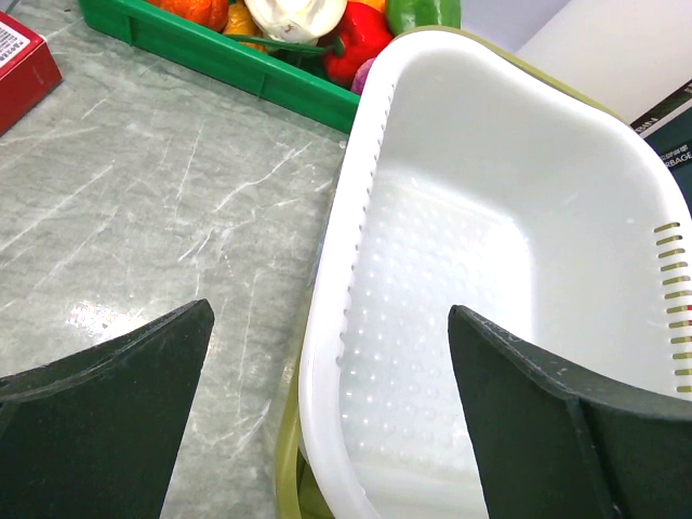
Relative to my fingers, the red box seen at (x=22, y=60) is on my left.
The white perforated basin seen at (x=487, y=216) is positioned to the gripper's right.
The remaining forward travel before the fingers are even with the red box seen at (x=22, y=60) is 0.242 m.
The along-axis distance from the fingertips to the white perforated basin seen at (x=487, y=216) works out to 0.244 m.
